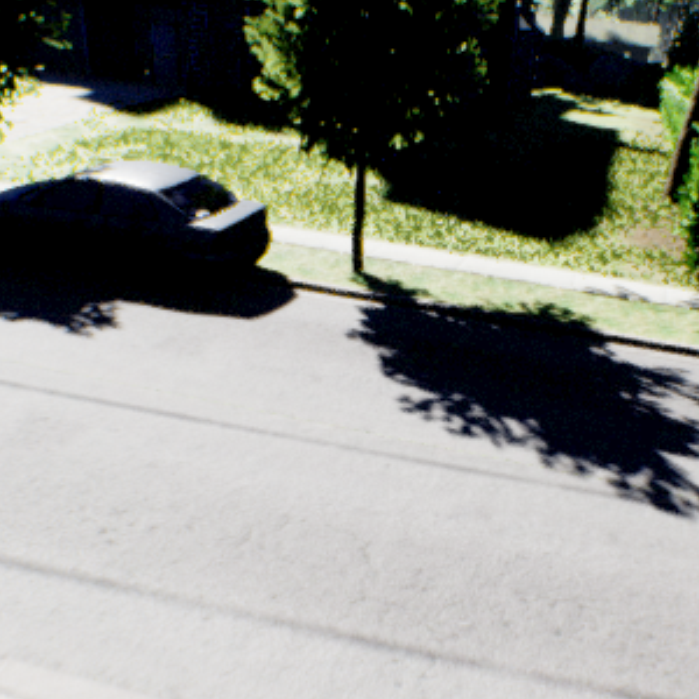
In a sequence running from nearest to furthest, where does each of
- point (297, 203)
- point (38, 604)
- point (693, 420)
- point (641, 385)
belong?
point (38, 604) < point (693, 420) < point (641, 385) < point (297, 203)

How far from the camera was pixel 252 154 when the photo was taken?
22.3 metres

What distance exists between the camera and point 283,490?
7.45 meters

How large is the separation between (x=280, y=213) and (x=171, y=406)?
9763 millimetres

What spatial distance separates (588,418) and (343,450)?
3.20 meters

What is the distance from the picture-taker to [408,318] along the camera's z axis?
12150mm

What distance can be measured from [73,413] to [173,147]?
50.0ft

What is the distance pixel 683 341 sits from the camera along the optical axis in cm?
1142

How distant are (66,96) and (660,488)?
25938 mm

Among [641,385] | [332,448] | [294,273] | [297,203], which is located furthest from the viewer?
[297,203]

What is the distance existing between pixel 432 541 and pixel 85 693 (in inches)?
119

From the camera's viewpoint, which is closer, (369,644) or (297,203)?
(369,644)

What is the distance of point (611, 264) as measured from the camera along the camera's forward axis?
618 inches

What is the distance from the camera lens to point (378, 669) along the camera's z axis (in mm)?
5313

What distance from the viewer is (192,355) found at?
10395 mm

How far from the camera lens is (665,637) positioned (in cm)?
557

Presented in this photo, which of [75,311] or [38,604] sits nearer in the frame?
[38,604]

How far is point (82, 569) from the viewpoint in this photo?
6.35 metres

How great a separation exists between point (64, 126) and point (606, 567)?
2256 centimetres

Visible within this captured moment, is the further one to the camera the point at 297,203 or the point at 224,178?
the point at 224,178

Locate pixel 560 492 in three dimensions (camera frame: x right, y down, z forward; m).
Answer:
(2.22, 1.51, 7.49)

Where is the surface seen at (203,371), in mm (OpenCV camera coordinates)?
(-1803, 327, 9941)

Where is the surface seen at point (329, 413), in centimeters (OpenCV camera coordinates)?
(-19, 79, 897)
